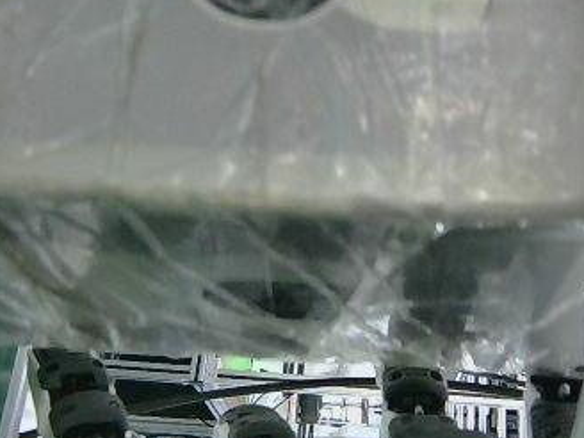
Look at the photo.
Say the depth of the spot at (492, 161). I'd estimate 13.9 cm.
How much distance lies between the spot at (492, 161) and the spot at (8, 137), point to point? I get 8.4 cm.
Distance between the spot at (148, 143) and the spot at (113, 9) please Roughly 2.7 cm.
Depth estimate for the spot at (123, 191), please. It's 14.3 cm away.
Give me the direct distance from the spot at (123, 191) to the spot at (470, 111). Somewhere around 6.1 cm.
So how far away from us is the spot at (8, 137) in this picture? 14.7 cm, roughly.
